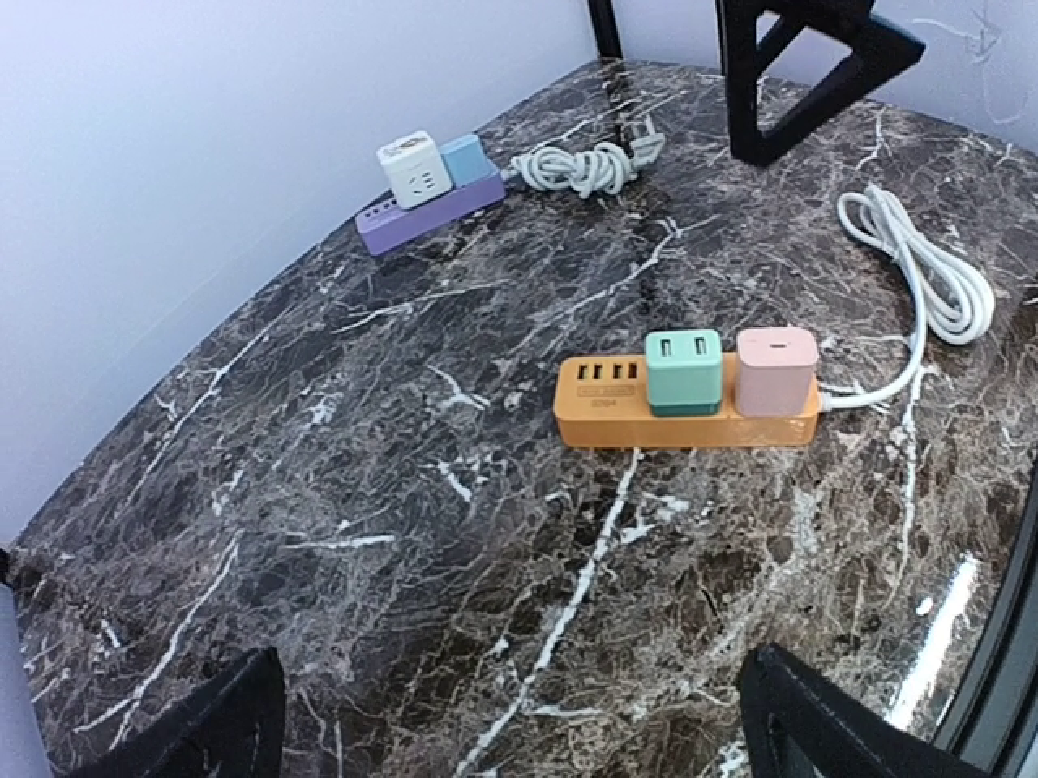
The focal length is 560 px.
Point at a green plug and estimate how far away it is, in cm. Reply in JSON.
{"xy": [683, 357], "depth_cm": 27.2}
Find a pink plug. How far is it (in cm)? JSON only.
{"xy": [776, 355], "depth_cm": 25.9}
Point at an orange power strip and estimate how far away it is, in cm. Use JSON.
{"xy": [604, 412], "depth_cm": 31.8}
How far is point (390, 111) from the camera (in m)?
0.649
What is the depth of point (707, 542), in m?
0.283
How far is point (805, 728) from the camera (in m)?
0.067
